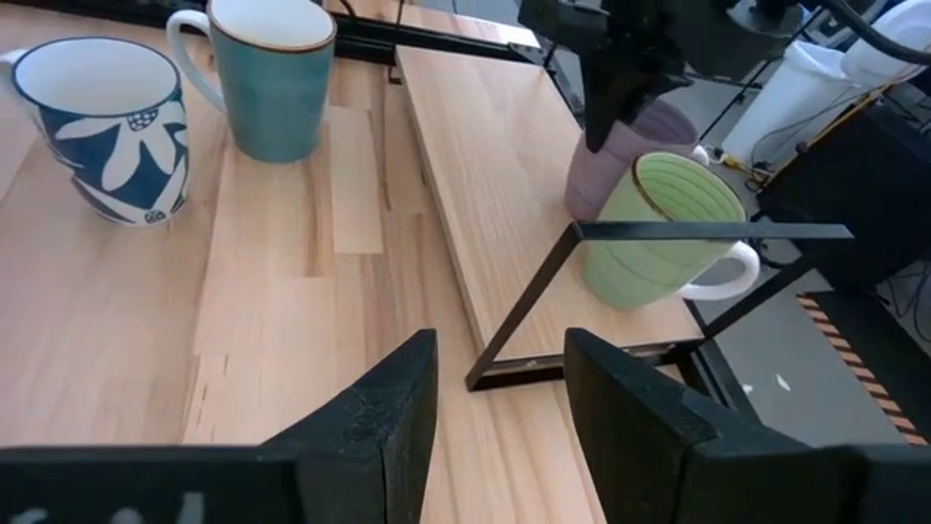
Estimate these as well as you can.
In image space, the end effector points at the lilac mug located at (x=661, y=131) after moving up.
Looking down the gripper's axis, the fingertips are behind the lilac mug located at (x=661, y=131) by 30.7 centimetres.
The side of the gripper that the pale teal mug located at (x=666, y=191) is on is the right.
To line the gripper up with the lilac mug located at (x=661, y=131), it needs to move 15.3 centimetres to the right.
